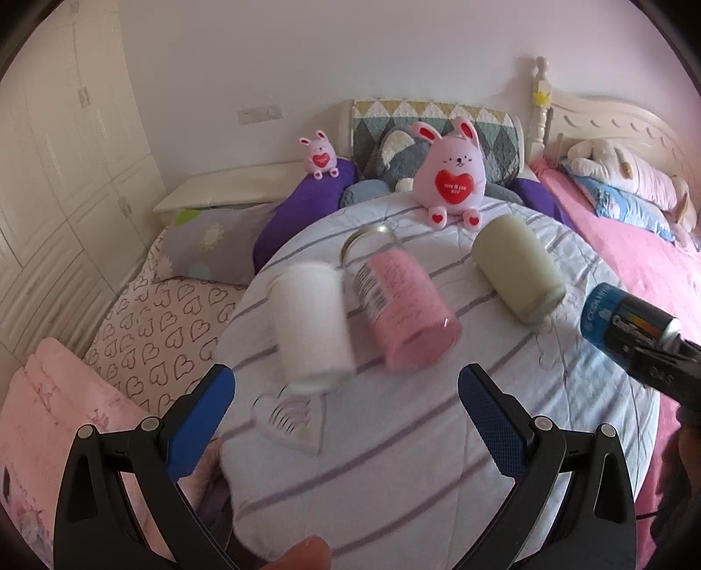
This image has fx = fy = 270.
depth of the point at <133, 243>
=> I'd estimate 55.4 inches.
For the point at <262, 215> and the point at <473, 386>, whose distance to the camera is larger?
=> The point at <262, 215> sits farther back.
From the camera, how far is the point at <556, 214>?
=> Around 24.5 inches.
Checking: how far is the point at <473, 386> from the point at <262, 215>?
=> Around 39.0 inches.
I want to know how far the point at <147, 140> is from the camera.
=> About 51.4 inches.
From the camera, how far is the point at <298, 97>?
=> The point at <298, 97> sits about 41.0 inches away.
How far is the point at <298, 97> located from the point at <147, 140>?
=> Looks like 47.1 inches.
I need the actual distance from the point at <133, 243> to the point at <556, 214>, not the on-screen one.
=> Just about 87.8 inches.
